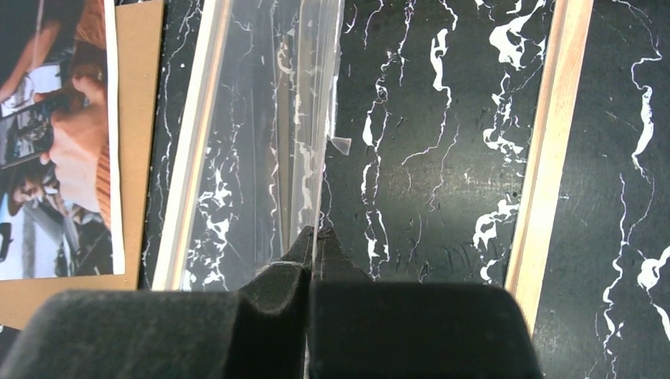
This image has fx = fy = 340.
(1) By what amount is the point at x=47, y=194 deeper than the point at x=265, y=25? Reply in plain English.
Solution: The offset in depth of the point at x=47, y=194 relative to the point at x=265, y=25 is 87 mm.
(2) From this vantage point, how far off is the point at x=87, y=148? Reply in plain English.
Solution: From where the picture was taken, the point at x=87, y=148 is about 409 mm away.
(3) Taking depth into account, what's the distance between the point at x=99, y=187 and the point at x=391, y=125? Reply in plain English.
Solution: Measured in 3D, the distance from the point at x=99, y=187 to the point at x=391, y=125 is 345 mm.
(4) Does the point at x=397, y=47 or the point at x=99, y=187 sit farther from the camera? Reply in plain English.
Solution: Looking at the point at x=397, y=47 and the point at x=99, y=187, the one further back is the point at x=99, y=187.
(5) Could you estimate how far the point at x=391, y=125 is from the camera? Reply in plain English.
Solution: The camera's distance to the point at x=391, y=125 comes out to 294 mm.
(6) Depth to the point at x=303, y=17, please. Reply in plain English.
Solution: Along the camera's viewing axis, the point at x=303, y=17 is 328 mm out.
